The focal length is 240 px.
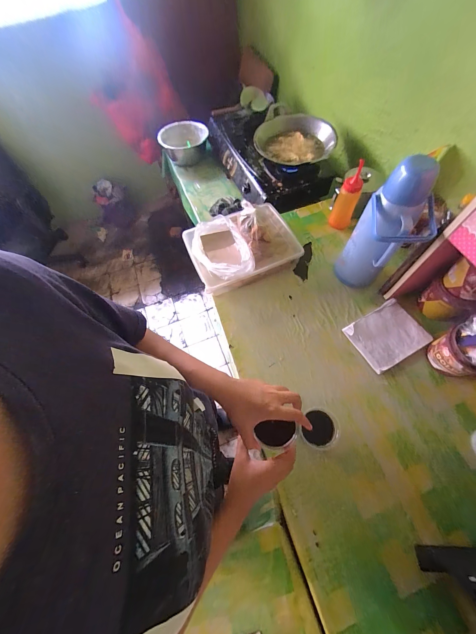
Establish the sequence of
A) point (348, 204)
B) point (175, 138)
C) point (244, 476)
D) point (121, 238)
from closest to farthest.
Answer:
point (244, 476), point (348, 204), point (175, 138), point (121, 238)

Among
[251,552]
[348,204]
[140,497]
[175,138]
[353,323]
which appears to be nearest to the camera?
[140,497]

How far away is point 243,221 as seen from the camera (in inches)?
31.68

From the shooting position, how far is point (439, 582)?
1.534 ft

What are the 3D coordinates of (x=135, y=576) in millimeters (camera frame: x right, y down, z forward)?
(-72, 181, 167)

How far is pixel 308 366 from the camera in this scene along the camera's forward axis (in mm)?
706

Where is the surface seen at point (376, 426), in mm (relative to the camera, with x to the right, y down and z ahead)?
(350, 277, 605)

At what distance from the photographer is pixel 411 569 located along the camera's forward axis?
1.596ft

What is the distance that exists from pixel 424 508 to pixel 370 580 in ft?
0.62

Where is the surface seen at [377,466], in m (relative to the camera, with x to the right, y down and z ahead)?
(0.326, 0.351, 0.559)

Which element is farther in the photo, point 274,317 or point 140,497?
point 274,317

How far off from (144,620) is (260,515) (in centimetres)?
50.9

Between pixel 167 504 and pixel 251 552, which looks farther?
pixel 251 552

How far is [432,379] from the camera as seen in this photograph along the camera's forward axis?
0.67 meters

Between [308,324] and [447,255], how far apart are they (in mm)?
409

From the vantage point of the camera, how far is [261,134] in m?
1.07

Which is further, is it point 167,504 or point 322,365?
point 322,365

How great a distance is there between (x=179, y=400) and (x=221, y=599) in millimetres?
584

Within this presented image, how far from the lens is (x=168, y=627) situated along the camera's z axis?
182 mm

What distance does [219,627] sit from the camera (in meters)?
0.51

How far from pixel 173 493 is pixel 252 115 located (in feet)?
5.01

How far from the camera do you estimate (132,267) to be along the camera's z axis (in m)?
1.95

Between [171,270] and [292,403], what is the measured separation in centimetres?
196.8
